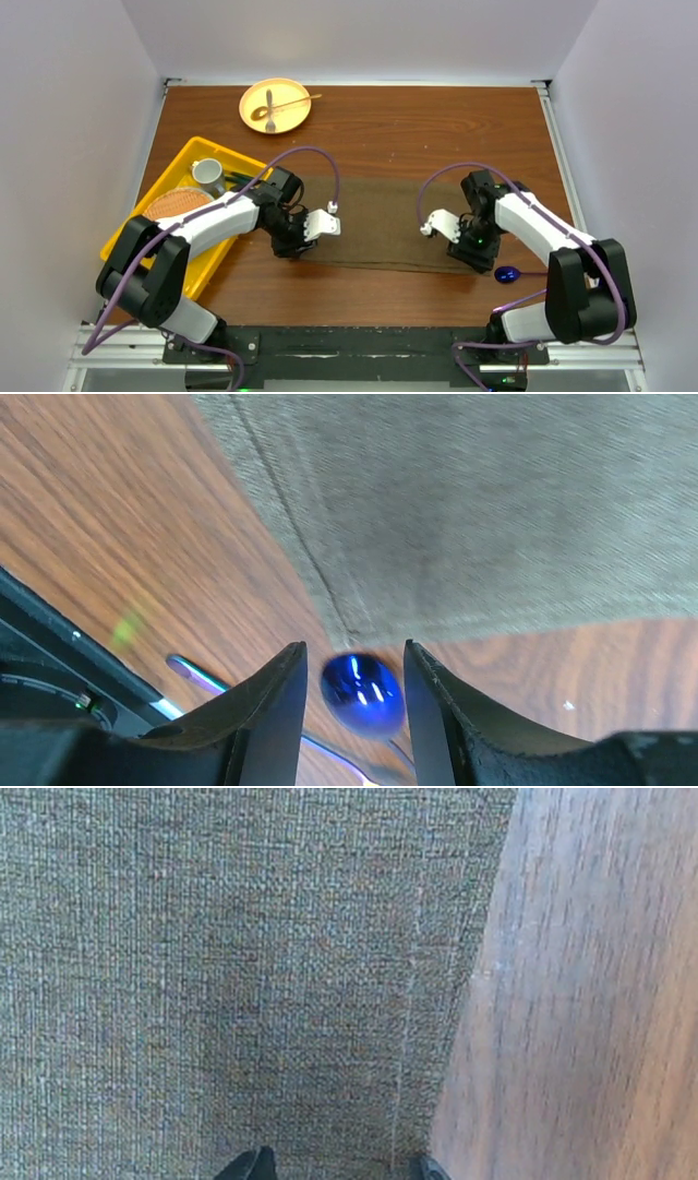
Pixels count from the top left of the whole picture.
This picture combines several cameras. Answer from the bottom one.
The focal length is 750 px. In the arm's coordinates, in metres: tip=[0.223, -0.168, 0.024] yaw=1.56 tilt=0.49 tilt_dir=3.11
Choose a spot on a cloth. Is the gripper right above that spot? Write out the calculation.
Cloth: at (140, 869)
Spot straight below the gripper: (342, 1142)
Error right in the image ≈ -0.037 m
Error up in the image ≈ 0.058 m
Image right, in the arm's axes = (cos(yaw), sin(yaw)) = (cos(1.56), sin(1.56)) = (0.011, 1.000)
Image up, in the arm's axes = (-sin(yaw), cos(yaw)) = (-1.000, 0.011)
Move = error right * image right + error up * image up = -0.037 * (0.011, 1.000) + 0.058 * (-1.000, 0.011) = (-0.058, -0.036) m
Goal = tip + move = (0.223, -0.168) + (-0.058, -0.036) = (0.165, -0.204) m
Distance to move = sqrt((-0.058)^2 + (-0.036)^2) = 0.068 m
Lined up (within 0.02 m)? 0.068 >= 0.02, so no
